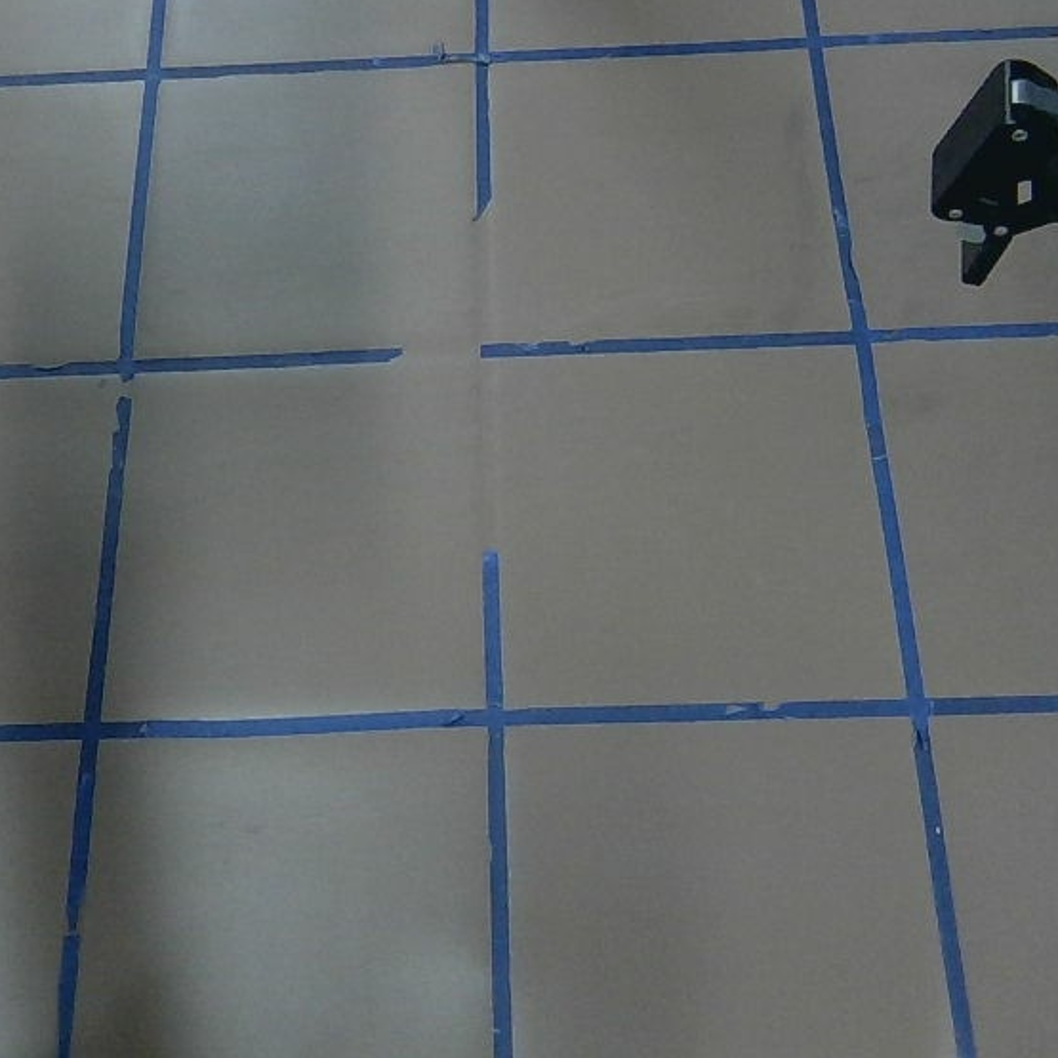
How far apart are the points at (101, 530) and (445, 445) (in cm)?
22.4
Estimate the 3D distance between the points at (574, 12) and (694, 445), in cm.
35.3
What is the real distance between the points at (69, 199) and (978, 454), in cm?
63.9
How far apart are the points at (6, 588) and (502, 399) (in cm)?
33.5
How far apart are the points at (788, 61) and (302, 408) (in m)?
0.43
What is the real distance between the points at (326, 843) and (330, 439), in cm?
24.8
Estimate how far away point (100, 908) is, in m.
0.75
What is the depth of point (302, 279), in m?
0.91
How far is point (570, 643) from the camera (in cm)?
79.9
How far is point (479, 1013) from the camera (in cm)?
71.6
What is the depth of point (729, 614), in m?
0.80
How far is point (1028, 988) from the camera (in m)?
0.71
